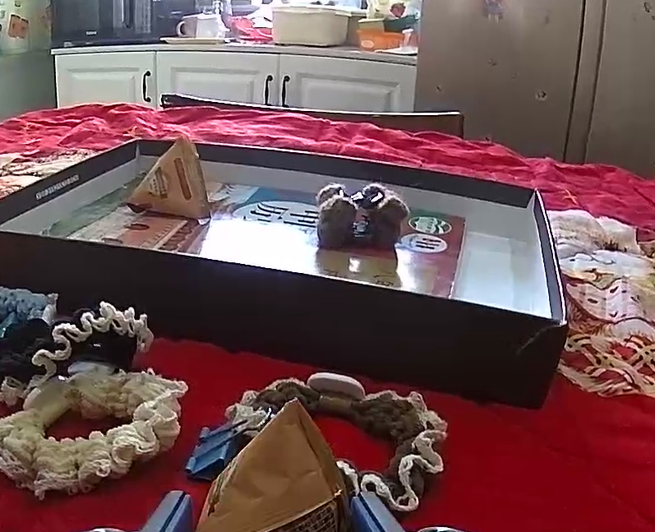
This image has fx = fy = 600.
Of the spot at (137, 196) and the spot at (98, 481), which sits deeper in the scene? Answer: spot at (137, 196)
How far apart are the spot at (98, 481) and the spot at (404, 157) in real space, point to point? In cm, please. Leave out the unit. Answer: 50.8
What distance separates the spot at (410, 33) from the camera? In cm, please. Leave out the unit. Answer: 189.6
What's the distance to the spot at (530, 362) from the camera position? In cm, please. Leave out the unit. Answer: 23.6
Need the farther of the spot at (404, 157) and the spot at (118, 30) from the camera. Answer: spot at (118, 30)
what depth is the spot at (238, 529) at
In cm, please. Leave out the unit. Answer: 11.8
